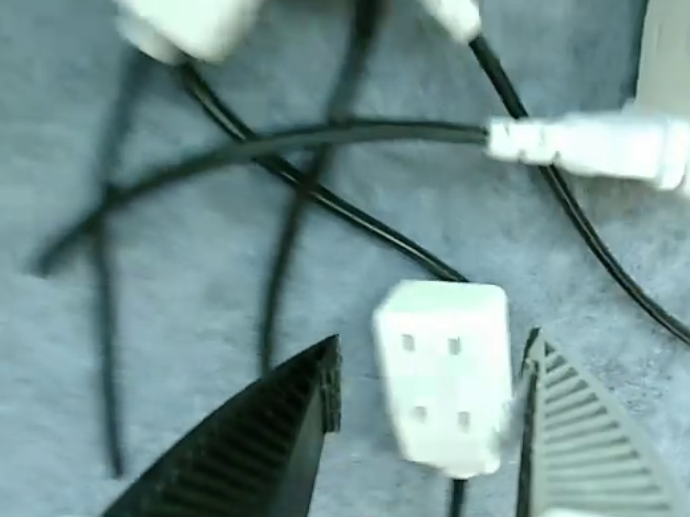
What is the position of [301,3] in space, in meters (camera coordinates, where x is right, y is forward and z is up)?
(-0.010, 0.149, 0.062)

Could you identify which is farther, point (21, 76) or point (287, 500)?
point (21, 76)

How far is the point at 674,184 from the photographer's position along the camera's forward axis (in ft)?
0.429

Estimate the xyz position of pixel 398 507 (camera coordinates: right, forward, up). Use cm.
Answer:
(1.8, 19.8, -8.3)

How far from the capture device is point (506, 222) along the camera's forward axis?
0.166 metres

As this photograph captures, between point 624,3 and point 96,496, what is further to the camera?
point 96,496

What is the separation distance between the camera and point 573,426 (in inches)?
3.84

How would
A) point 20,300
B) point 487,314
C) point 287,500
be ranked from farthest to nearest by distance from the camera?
point 20,300, point 487,314, point 287,500

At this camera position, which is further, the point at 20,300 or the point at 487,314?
the point at 20,300

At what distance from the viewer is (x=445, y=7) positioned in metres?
0.126

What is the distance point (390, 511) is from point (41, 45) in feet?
0.559

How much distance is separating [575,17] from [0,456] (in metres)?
0.214

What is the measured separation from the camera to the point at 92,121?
161 millimetres

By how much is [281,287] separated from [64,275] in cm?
6.2

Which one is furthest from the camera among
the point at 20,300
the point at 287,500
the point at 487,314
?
the point at 20,300

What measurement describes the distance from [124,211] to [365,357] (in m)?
0.081

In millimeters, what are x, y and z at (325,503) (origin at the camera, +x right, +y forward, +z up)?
(-6, 198, -82)

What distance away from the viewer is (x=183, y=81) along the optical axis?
156 mm

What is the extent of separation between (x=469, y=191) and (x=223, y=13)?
7.8cm

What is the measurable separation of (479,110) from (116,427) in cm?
14.6

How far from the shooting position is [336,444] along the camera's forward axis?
192mm

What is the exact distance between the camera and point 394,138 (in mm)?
154

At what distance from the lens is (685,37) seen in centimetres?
12.5
